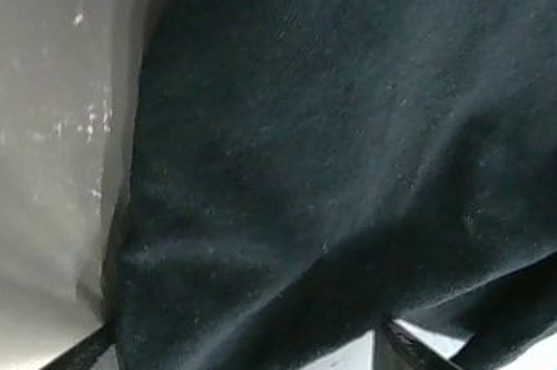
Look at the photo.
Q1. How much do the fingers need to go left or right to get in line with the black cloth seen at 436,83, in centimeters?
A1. Right: 3.3 cm

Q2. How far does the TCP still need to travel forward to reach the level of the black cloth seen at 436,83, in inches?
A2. 0.5 in

